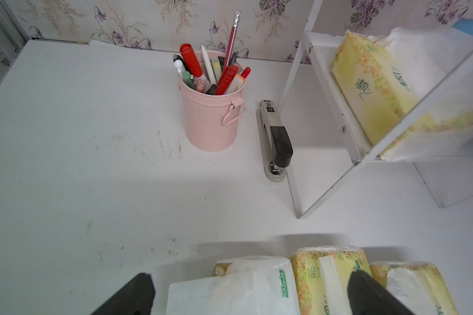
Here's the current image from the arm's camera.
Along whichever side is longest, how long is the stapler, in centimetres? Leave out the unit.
14.7

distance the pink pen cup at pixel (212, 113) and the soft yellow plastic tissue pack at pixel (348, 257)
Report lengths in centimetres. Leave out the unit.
25.0

